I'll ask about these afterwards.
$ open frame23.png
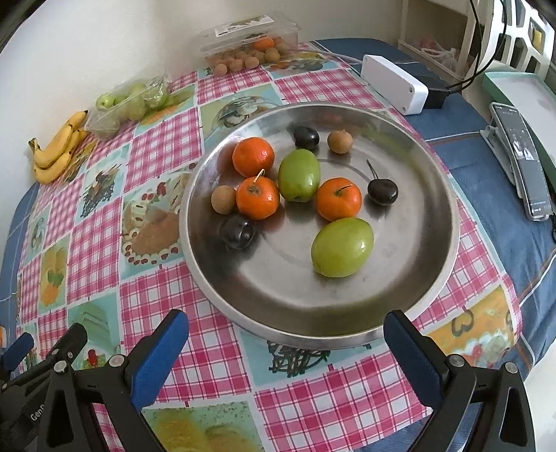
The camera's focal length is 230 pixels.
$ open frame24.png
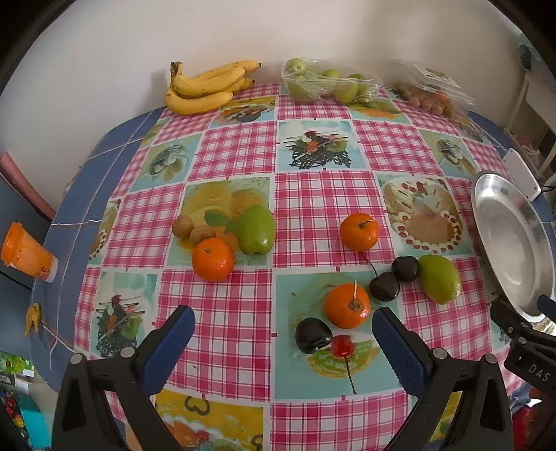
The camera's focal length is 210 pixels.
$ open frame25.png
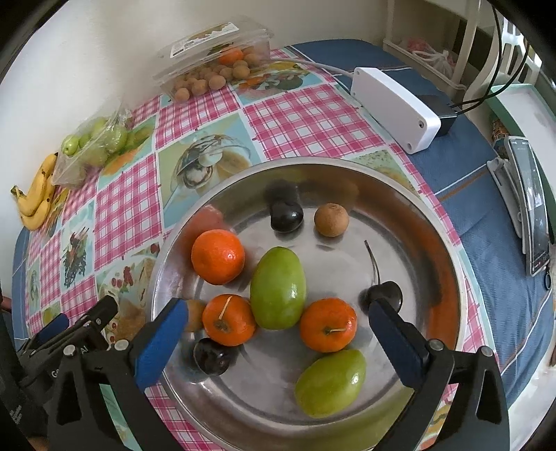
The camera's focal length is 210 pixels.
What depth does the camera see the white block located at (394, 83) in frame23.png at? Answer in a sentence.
From the look of it, the white block located at (394, 83) in frame23.png is 23.3cm from the camera.

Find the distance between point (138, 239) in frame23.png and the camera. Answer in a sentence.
The distance from the camera to point (138, 239) in frame23.png is 21.7cm.

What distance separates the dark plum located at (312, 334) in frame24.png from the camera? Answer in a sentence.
The distance from the camera to the dark plum located at (312, 334) in frame24.png is 15.0cm.

